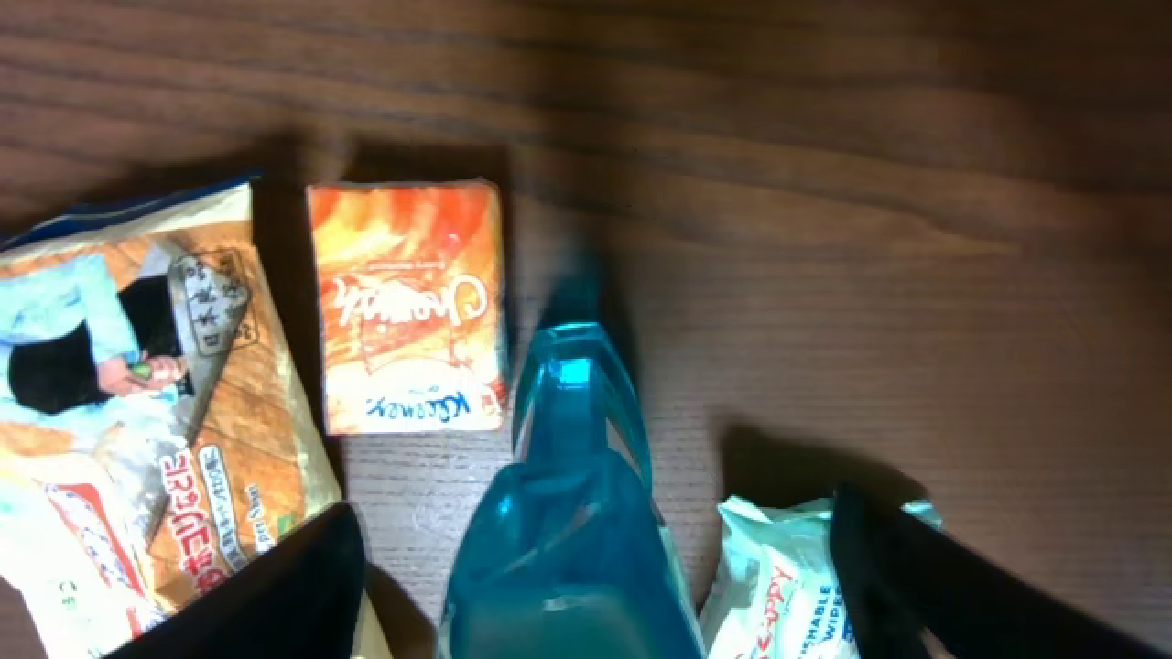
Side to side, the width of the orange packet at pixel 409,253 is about 5.0 cm.
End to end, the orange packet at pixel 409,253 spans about 7.0 cm.
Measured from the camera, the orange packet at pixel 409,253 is 16.2 cm away.
